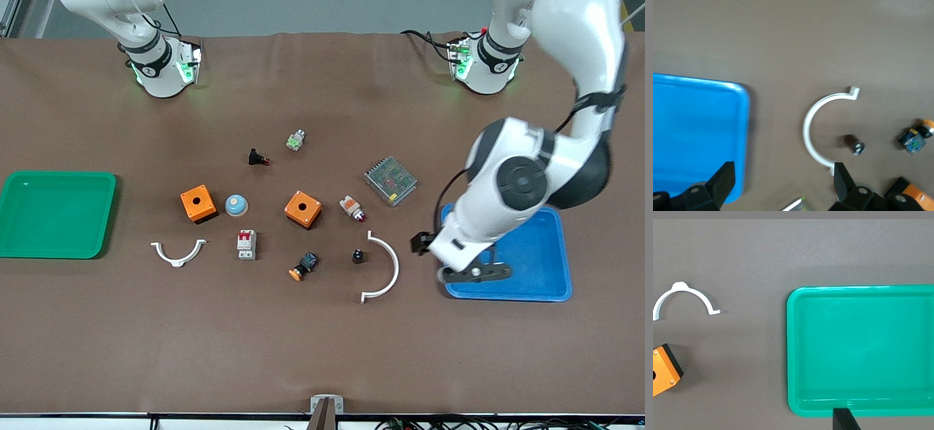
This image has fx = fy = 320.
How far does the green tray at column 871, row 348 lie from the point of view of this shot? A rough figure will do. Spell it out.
Sixty-seven centimetres

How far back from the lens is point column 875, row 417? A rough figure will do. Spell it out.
Sixty-nine centimetres

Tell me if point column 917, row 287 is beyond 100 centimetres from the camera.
No

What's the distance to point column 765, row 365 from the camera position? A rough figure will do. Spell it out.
Sixty-six centimetres

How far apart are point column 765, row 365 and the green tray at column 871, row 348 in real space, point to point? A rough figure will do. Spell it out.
Twenty-two centimetres

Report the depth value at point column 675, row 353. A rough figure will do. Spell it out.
Sixty-four centimetres

